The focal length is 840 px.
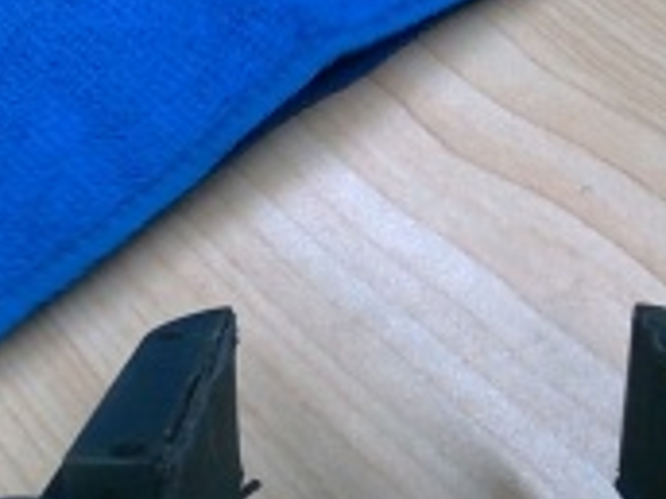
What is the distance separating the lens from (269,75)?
0.496 ft

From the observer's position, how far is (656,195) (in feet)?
0.484

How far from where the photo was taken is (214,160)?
0.142m

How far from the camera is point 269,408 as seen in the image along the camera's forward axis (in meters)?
0.124

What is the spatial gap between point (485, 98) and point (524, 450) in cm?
6.6

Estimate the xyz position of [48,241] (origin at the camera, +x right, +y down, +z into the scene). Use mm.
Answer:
(-45, -1, 135)

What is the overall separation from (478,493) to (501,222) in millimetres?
47

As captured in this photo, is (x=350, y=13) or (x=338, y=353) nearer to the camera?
(x=338, y=353)

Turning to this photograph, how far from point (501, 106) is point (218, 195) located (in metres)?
0.054

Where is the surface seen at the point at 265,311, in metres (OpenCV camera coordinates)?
(-0.010, 0.010, 0.132)

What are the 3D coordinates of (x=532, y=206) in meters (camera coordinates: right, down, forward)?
(0.034, -0.007, 0.145)

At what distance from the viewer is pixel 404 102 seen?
15.4 centimetres

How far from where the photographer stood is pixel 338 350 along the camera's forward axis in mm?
129

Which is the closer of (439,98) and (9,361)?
(9,361)

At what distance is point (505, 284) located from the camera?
13.7 centimetres

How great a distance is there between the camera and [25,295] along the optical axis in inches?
5.12

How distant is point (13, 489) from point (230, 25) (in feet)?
0.293

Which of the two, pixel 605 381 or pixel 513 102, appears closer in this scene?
pixel 605 381

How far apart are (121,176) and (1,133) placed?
0.072 ft

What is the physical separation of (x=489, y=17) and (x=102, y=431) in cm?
12.3

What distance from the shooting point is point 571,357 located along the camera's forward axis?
13.1 centimetres
